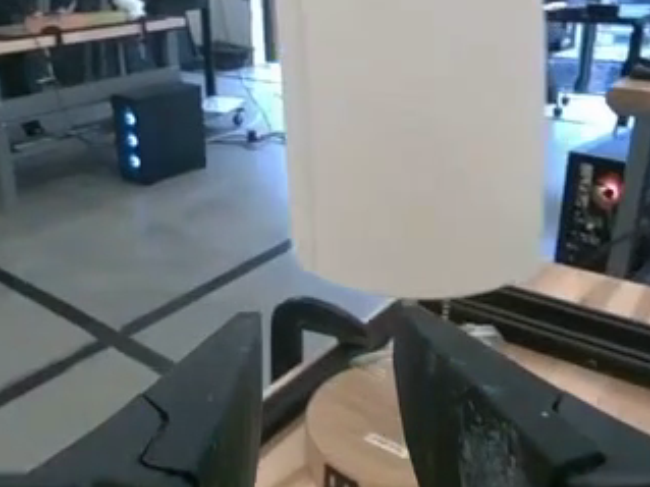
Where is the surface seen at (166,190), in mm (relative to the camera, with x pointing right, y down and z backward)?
(-867, -289, -3526)

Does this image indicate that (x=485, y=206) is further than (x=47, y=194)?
No

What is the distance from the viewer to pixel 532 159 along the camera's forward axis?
1.199 feet

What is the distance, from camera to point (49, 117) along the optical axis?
3492mm

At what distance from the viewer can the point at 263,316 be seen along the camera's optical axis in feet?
7.621

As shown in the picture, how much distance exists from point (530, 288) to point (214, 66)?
453.5cm

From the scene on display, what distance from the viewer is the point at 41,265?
270.6 centimetres

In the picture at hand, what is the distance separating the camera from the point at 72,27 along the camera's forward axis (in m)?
3.282

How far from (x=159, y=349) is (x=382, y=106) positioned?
1.947 metres

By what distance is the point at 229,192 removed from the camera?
3.477 meters

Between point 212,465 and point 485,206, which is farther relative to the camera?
point 485,206

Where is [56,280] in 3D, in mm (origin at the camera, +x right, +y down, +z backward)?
(-1086, 147, -2590)

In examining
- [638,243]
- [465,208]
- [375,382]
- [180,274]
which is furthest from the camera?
[180,274]

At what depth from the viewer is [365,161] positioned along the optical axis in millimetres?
349

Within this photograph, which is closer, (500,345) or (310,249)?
(310,249)

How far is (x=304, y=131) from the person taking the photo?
363 millimetres

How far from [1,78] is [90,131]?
3.679 ft

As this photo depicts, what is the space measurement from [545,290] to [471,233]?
40.0 cm

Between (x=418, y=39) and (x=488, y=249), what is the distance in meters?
0.118

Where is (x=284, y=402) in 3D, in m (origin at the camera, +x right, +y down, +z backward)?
(-0.034, 0.126, -0.530)

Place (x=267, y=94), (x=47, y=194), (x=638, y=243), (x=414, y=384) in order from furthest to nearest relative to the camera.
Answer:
(x=267, y=94), (x=47, y=194), (x=638, y=243), (x=414, y=384)

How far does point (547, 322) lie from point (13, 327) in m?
2.088

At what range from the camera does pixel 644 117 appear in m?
1.667
